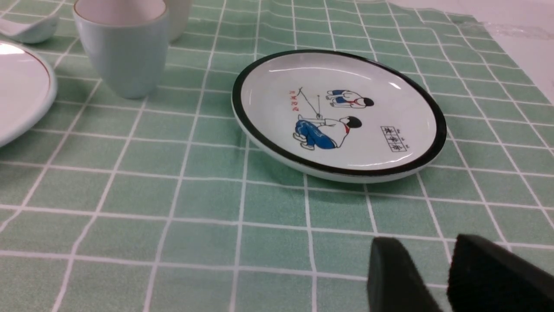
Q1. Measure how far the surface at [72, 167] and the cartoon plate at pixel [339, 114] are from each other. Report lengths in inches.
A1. ~8.8 inches

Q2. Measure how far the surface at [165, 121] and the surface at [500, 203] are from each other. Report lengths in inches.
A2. ~11.0 inches

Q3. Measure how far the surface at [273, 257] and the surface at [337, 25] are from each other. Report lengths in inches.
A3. ~13.9 inches

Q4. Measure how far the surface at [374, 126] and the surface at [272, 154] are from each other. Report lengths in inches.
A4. ~4.3 inches

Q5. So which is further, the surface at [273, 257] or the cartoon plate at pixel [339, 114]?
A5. The cartoon plate at pixel [339, 114]

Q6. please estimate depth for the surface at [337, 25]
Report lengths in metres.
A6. ~0.504 metres

